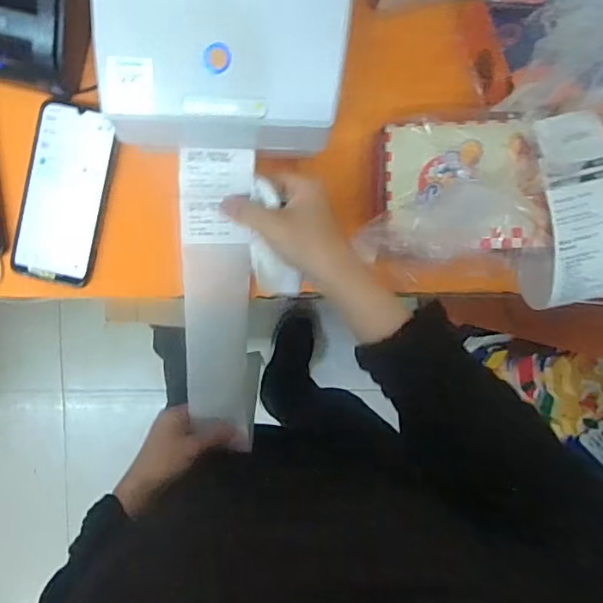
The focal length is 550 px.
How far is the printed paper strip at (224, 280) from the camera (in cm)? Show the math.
Opposite edges: (233, 149), (241, 448)
Physical size parallel to the image plane ≈ 27.4 cm
Size in pixels = √((241 - 233)² + (448 - 149)²) = 299 px
Depth = focal length · physical size / size in pixels = 550 · 27.4 / 299 = 50.4 cm
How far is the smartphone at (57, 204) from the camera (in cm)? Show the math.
Opposite edges: (82, 106), (46, 280)
Physical size parallel to the image plane ≈ 17.1 cm
Size in pixels = √((82 - 46)² + (280 - 106)²) = 178 px
Depth = focal length · physical size / size in pixels = 550 · 17.1 / 178 = 52.8 cm
